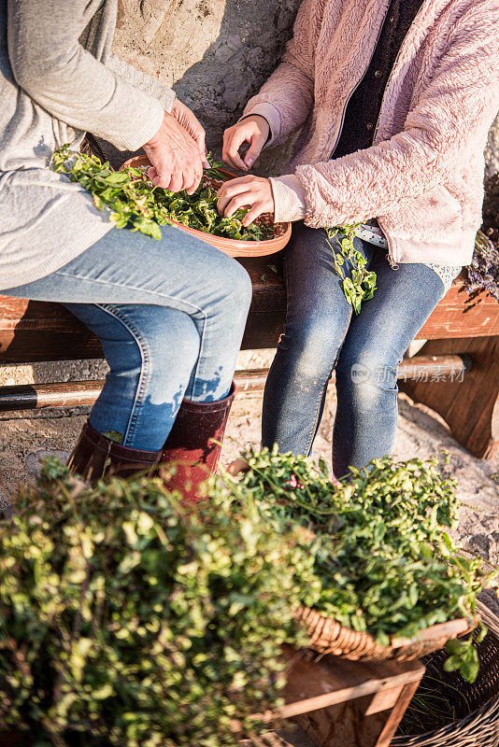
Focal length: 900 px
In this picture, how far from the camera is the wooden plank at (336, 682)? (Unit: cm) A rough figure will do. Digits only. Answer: 128
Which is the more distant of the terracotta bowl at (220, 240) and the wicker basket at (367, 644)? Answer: terracotta bowl
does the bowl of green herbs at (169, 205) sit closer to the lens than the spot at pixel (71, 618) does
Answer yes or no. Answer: no
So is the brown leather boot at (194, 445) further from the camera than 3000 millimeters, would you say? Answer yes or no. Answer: no
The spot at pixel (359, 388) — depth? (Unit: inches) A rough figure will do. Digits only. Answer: 72
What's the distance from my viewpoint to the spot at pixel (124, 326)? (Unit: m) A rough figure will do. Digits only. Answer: 1.54
